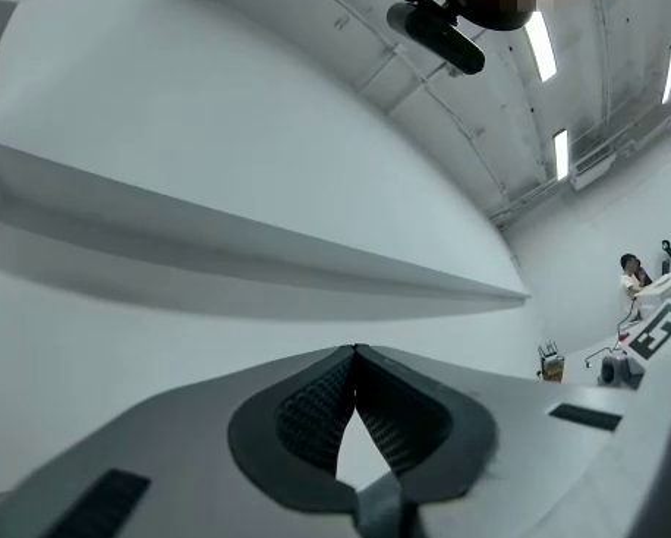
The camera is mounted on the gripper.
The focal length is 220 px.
distance from camera to the spot at (526,72) = 115.1 cm
the spot at (485,269) depth (from camera) = 133.4 cm
the spot at (538,323) observed depth = 308.1 cm
depth reading for the spot at (371,305) = 70.9 cm
dist the spot at (526,72) to the spot at (164,91) = 272.3 cm
